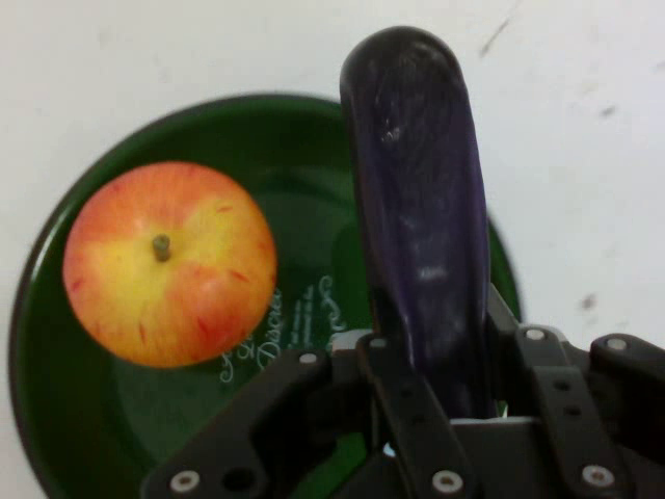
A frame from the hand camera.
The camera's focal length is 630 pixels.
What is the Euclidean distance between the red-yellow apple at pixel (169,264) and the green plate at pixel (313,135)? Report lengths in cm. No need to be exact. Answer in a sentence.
distance from the red-yellow apple at pixel (169,264) to the green plate at pixel (313,135) is roughly 10 centimetres
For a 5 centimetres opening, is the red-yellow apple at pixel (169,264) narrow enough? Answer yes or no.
No.
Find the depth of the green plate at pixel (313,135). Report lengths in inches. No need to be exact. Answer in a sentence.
Relative to the camera, the green plate at pixel (313,135) sits at a depth of 12 inches.
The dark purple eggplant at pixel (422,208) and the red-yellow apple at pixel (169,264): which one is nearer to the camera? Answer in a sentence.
Between the dark purple eggplant at pixel (422,208) and the red-yellow apple at pixel (169,264), the lens is nearest to the dark purple eggplant.
